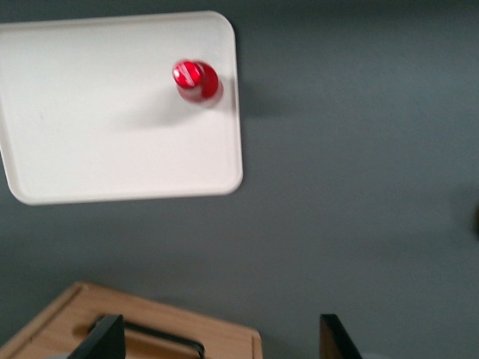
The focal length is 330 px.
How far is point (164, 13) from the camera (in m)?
0.477
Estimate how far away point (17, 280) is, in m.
0.577
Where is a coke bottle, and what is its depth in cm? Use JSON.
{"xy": [196, 82], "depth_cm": 32.8}
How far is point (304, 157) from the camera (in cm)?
53.0
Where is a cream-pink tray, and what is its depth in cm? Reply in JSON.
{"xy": [90, 129], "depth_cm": 51.5}
